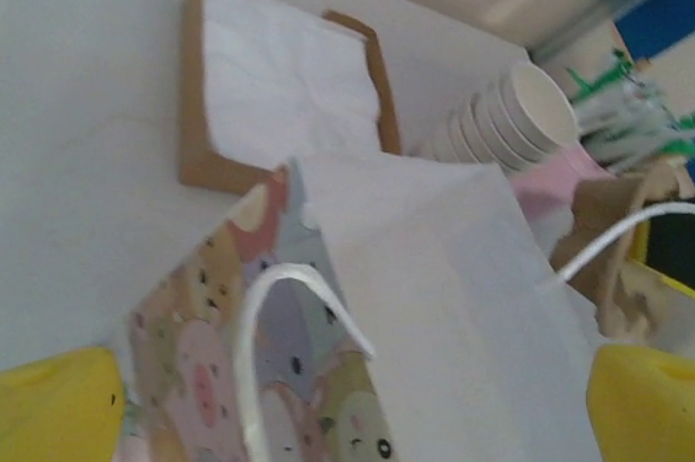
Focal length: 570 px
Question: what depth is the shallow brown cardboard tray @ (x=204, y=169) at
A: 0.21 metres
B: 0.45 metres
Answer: B

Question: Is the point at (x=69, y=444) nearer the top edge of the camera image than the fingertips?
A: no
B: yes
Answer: A

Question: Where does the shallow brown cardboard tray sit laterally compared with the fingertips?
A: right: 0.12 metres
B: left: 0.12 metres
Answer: B

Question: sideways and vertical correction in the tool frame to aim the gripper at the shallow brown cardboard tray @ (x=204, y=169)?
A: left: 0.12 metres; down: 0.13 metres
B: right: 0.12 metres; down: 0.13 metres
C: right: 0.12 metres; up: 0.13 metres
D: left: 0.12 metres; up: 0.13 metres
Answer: A

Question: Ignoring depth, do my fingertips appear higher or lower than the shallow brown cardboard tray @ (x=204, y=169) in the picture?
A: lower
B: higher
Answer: A

